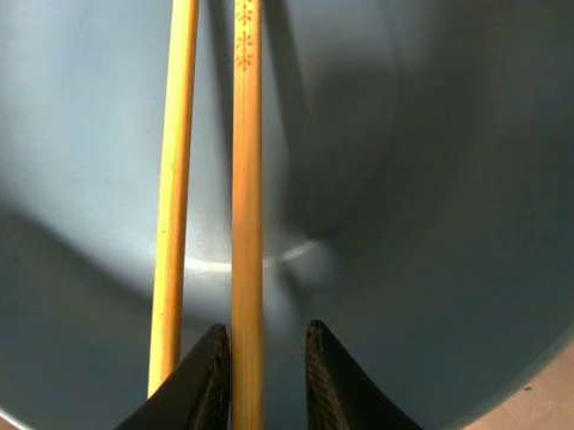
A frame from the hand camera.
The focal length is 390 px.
> The surface at column 507, row 49 or the surface at column 122, row 29: which one is nearer the camera? Answer in a sentence.
The closer one is the surface at column 507, row 49.
> At what distance from the camera does the surface at column 560, row 349 appear (centimetres)? Roughly is fine. Tell me briefly.
Estimated at 8 cm.
> Please tell me the depth of the surface at column 372, row 77 as seen from the camera. Answer in centimetres. Roughly is fine. Tell me briefly.
Approximately 12 cm.
> What is the depth value of the surface at column 403, row 55 (centimetres)? Roughly is fine. Tell me briefly.
Roughly 12 cm.
> I'm wondering how far the surface at column 173, row 257 is from the surface at column 325, row 85. Answer in centimetres. Roughly is fine. Tell me briefly.
Around 7 cm.
> Depth estimate for the surface at column 173, row 257, please. Answer in centimetres. Roughly is fine. Tell me briefly.
Looks like 10 cm.
